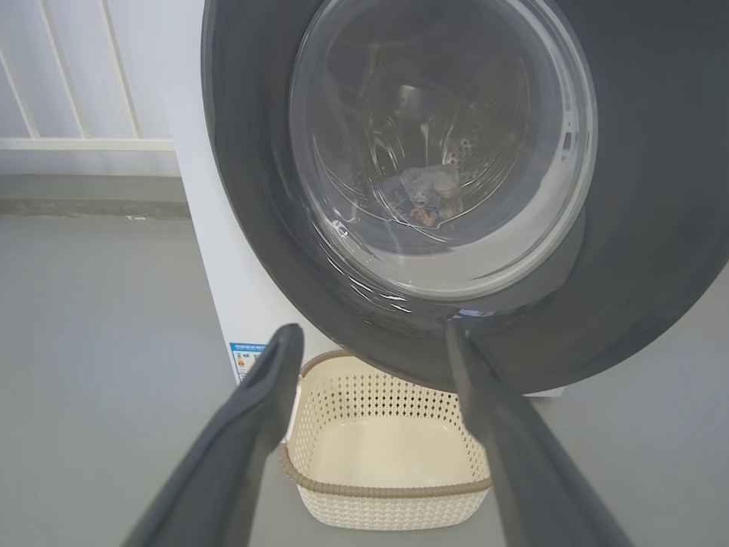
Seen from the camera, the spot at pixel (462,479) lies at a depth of 539 millimetres.
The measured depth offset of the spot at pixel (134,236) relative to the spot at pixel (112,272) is 156 millimetres.
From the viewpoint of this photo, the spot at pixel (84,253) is 1041 millimetres away.
